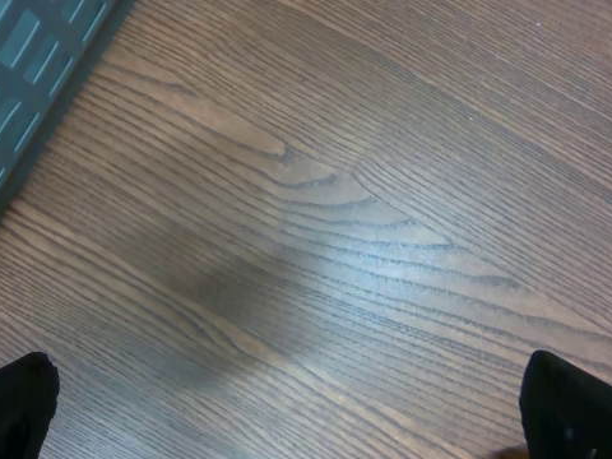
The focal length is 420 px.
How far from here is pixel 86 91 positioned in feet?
0.907

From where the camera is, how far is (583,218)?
310mm

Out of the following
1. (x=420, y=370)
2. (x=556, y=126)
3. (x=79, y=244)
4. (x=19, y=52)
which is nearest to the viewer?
(x=19, y=52)

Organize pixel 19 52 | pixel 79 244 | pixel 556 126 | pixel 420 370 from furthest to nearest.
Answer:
pixel 556 126
pixel 420 370
pixel 79 244
pixel 19 52

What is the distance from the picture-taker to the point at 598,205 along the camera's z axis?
1.021 ft

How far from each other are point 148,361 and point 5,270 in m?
0.114

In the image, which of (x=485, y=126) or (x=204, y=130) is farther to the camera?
(x=485, y=126)

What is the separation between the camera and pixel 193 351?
0.902ft

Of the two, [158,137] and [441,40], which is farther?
[441,40]

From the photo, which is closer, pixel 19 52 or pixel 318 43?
pixel 19 52

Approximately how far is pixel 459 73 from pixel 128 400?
326mm

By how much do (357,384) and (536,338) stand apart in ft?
0.431

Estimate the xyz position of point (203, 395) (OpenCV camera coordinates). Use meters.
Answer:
(-0.070, 0.112, 0.274)

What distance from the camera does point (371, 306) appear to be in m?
0.290

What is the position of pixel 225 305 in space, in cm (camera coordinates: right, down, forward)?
(-5.6, 5.2, 27.9)

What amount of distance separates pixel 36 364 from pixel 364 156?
0.808ft

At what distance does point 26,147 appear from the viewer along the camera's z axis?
0.235m

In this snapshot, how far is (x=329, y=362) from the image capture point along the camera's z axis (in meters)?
0.284

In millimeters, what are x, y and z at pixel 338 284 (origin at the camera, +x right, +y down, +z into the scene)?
(22, 38, 288)

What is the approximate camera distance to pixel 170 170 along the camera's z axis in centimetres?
28.0

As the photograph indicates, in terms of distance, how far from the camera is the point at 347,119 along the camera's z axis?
0.295m

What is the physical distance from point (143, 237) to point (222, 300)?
0.225 feet

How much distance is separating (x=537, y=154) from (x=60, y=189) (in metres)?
0.337
